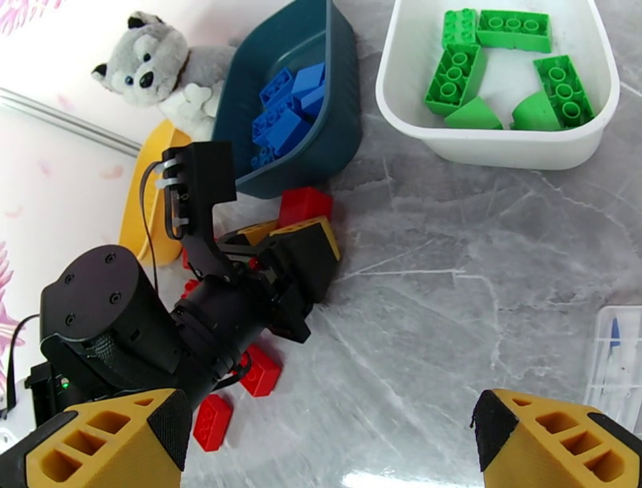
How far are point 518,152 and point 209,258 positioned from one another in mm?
195

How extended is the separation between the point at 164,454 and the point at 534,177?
0.792 feet

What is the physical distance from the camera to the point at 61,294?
12.0 centimetres

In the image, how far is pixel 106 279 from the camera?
128 mm

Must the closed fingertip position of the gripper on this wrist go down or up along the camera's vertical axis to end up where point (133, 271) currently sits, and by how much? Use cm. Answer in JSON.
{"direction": "up", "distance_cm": 3.8}

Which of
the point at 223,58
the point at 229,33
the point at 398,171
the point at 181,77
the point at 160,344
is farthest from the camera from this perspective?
the point at 229,33

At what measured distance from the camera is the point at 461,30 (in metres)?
0.219

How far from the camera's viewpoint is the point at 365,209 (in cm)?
27.3

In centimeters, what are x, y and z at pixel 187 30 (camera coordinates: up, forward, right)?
(36.2, 43.8, -23.8)

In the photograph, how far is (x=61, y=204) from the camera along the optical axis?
0.602m

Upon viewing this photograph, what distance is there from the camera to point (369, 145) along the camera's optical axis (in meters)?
0.286

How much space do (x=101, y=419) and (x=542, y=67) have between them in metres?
0.293

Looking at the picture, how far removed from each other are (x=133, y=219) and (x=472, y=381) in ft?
1.835

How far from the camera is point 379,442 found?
21.6 centimetres

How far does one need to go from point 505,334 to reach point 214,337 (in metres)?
0.180

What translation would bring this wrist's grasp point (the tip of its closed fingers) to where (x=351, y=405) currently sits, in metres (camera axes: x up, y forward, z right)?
(-0.073, 0.149, 0.014)

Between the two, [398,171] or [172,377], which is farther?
[398,171]

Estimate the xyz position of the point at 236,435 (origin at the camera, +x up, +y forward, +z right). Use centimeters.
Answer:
(-20.1, 30.8, -9.9)

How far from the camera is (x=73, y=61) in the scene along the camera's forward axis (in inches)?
17.13

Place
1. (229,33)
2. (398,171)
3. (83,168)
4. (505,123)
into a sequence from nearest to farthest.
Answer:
(505,123) → (398,171) → (229,33) → (83,168)

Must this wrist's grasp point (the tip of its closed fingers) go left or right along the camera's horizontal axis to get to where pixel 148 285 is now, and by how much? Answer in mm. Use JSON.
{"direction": "left", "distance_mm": 85}

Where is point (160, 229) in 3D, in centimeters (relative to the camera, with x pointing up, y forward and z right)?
(2.2, 41.4, -22.7)

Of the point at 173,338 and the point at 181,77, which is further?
the point at 181,77

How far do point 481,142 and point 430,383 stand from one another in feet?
0.505

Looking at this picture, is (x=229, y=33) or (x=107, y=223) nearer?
(x=229, y=33)

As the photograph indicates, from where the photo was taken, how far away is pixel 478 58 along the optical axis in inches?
8.26

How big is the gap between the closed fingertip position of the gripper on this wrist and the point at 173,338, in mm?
107
